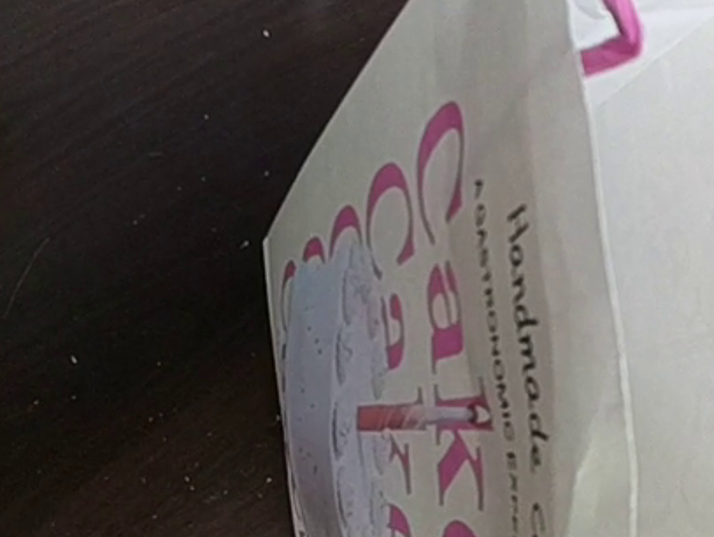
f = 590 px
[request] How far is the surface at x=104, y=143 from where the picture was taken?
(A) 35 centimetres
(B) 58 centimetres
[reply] A
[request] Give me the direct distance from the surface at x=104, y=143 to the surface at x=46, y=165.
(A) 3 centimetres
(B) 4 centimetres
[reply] B
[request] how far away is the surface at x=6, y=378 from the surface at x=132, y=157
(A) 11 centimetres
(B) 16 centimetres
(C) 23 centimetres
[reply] B
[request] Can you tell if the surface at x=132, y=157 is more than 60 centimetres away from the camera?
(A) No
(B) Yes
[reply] A
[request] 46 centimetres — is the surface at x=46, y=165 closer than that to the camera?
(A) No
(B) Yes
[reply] B
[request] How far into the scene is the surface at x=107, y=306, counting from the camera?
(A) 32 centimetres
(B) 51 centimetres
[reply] A
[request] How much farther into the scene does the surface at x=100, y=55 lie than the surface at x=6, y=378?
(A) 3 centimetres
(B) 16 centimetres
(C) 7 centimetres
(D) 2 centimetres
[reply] C
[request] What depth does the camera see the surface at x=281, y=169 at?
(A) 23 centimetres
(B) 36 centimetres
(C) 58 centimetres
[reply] B
